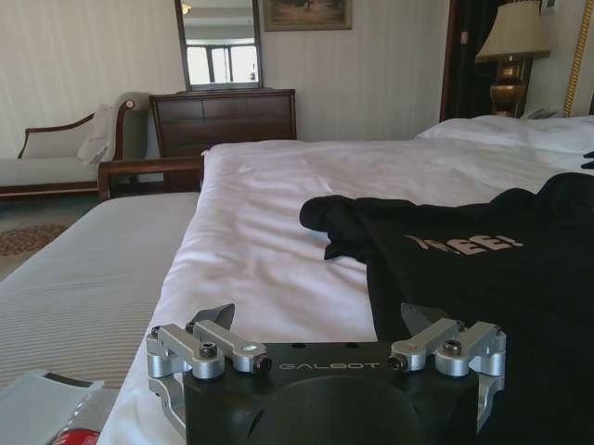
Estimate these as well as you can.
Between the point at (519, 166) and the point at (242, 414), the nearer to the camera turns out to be the point at (242, 414).
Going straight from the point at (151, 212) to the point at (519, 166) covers 1183 millimetres.
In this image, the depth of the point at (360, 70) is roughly 3485 millimetres.
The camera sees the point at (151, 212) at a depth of 1327 millimetres.
